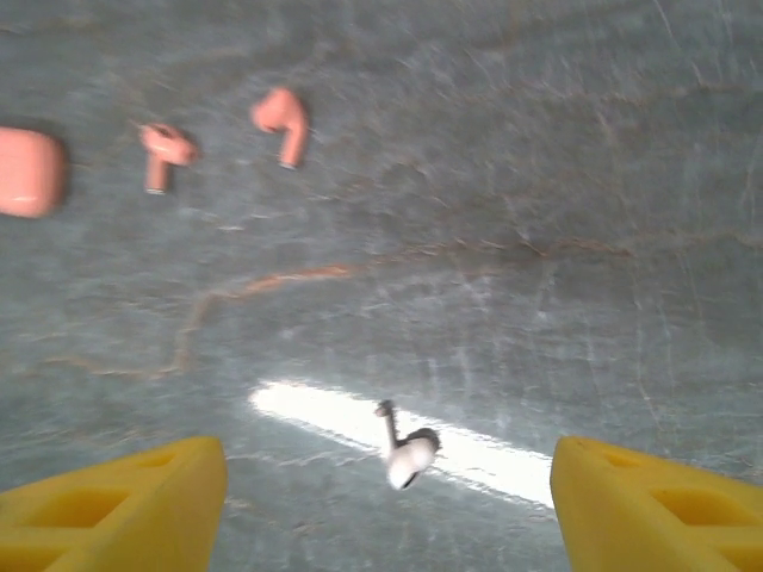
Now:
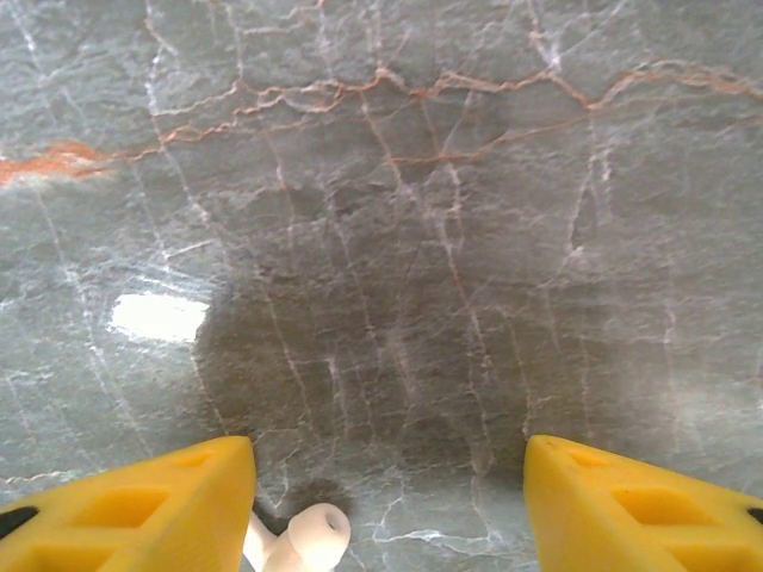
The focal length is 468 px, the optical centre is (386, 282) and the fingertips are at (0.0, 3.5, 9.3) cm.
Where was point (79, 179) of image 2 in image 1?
[337, 277]
